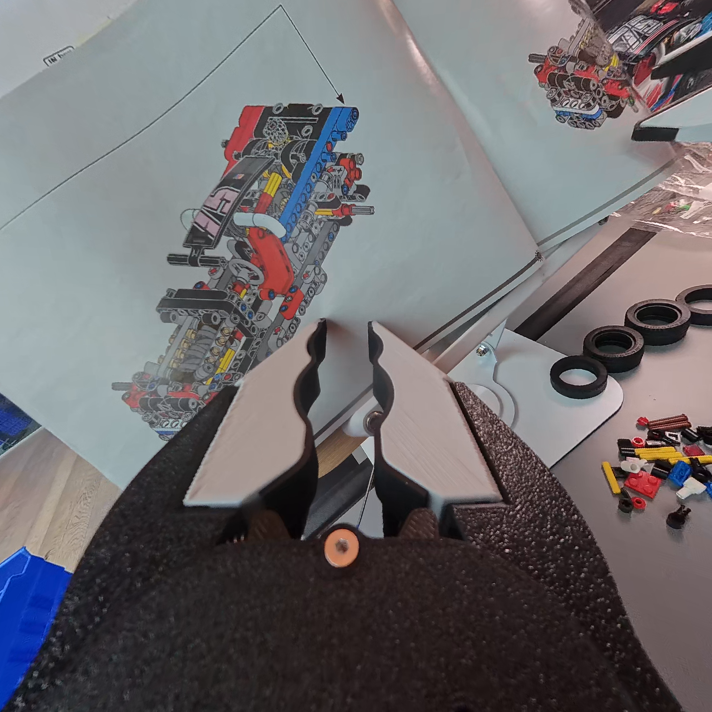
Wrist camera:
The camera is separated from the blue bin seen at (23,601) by 0.299 m.
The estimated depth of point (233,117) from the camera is 0.129 m.
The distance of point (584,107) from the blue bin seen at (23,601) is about 0.602 m.
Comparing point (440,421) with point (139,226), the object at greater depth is point (139,226).
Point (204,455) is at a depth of 0.072 m.
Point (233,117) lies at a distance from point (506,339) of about 0.336 m.
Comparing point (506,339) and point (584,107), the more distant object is point (506,339).
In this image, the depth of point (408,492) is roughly 0.069 m.
